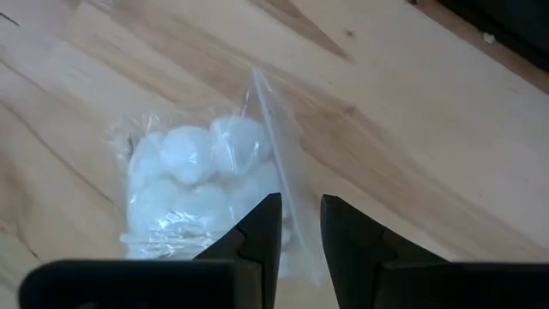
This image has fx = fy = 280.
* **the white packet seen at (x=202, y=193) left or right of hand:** left
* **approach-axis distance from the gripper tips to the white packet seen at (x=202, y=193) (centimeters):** 2.5
